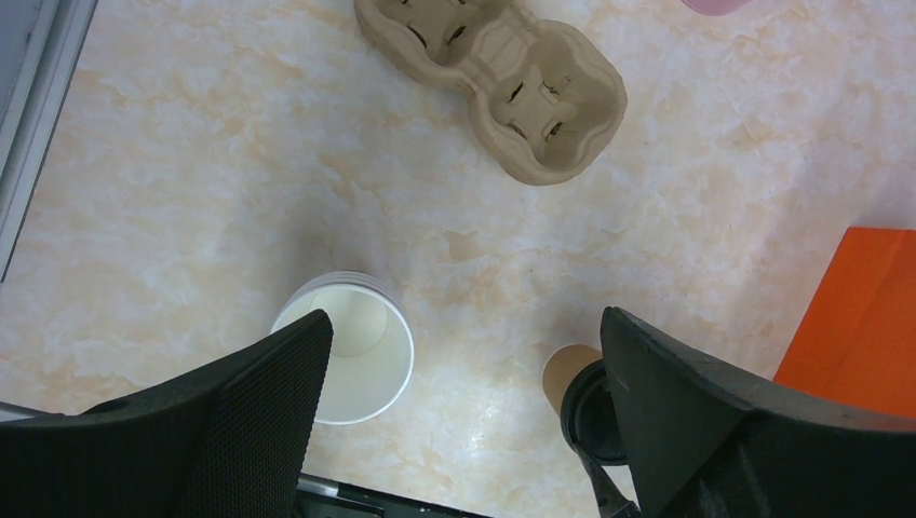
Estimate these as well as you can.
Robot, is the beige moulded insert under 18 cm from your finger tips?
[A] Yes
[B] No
[B] No
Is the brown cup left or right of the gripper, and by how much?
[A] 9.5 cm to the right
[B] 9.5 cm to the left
[A] 9.5 cm to the right
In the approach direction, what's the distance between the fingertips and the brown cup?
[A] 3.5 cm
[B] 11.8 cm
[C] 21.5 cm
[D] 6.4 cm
[B] 11.8 cm
